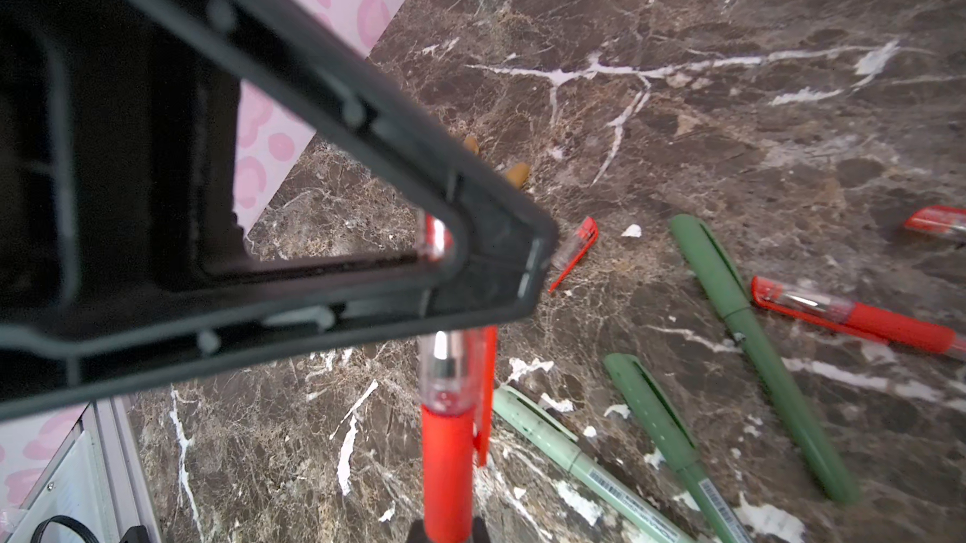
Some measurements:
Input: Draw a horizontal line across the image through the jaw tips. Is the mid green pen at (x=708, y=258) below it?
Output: No.
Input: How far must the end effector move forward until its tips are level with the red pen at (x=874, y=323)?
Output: 7.3 cm or so.
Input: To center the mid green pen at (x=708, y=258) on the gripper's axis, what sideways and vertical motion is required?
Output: It's 14.2 cm to the right and 2.1 cm up.
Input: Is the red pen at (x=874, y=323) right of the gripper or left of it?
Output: Hmm, right.
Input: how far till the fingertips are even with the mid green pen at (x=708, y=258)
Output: 11.8 cm or so.
